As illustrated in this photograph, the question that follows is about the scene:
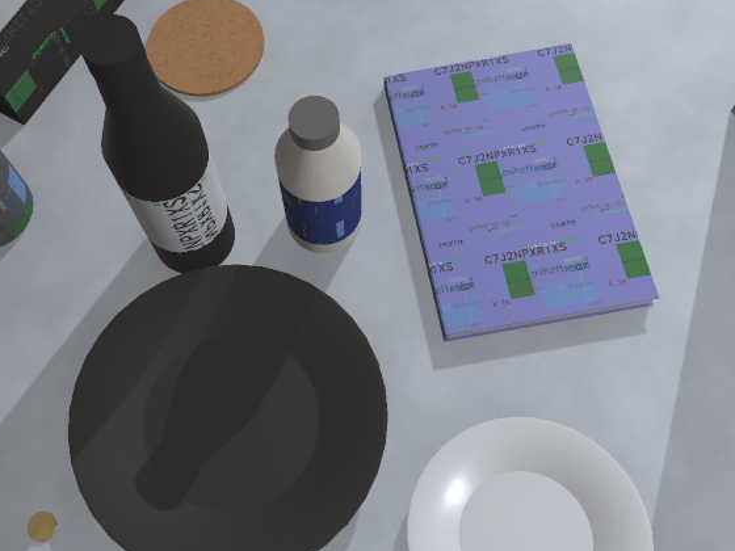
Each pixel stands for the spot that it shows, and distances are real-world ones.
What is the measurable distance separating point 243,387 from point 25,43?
315mm

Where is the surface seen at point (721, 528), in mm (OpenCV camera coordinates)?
(215, 154, 558)

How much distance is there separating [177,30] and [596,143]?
1.103 feet

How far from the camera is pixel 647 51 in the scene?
68.9cm

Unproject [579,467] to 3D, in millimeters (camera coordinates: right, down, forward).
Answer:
(131, 119, 560)

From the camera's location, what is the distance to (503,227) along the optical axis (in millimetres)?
618

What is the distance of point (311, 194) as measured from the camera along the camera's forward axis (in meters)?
0.542

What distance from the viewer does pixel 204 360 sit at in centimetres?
59.2

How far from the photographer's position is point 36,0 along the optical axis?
2.178ft

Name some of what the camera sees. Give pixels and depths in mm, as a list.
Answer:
- plate (528, 517): 555 mm
- coaster (205, 46): 690 mm
- bottle (156, 151): 477 mm

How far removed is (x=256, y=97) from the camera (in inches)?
26.61

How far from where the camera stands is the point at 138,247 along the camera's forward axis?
24.74 inches

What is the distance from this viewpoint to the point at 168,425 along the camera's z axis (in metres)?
0.575
